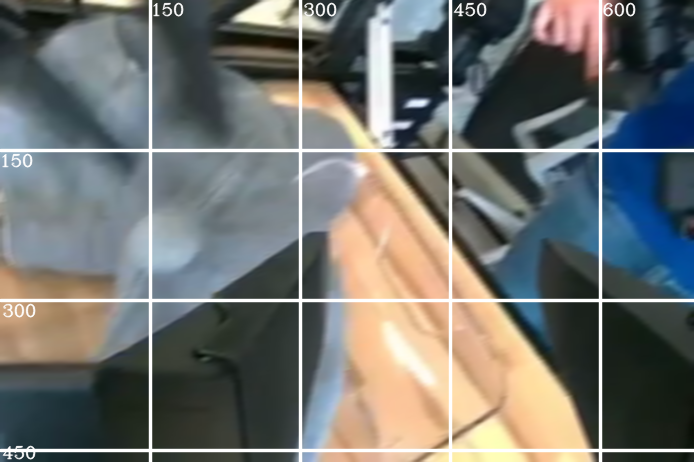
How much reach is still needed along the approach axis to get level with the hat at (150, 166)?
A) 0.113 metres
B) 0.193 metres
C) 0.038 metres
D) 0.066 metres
B
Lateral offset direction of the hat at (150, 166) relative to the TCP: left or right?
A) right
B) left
B
